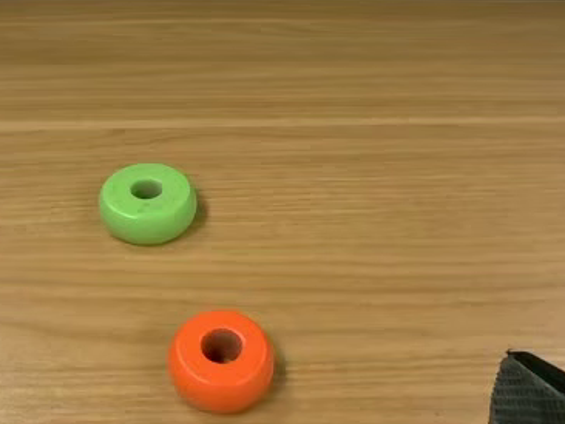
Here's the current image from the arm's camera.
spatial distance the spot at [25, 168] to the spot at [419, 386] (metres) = 0.252
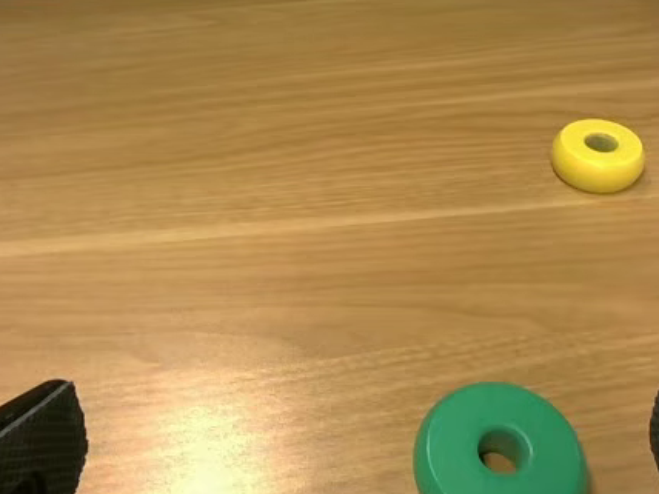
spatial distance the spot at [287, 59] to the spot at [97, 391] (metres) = 0.282
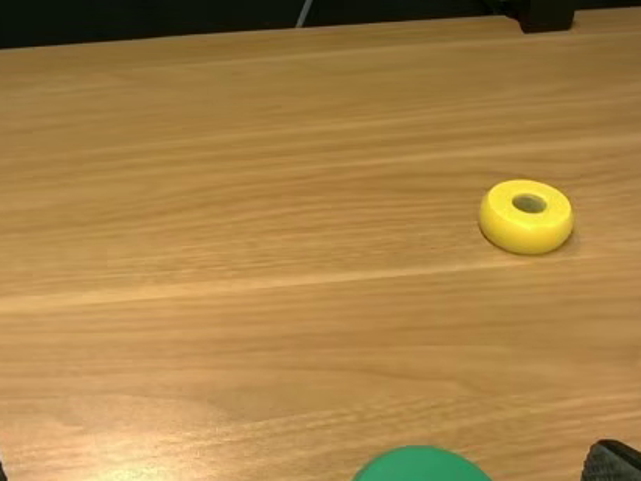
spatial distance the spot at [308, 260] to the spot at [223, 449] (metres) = 0.119
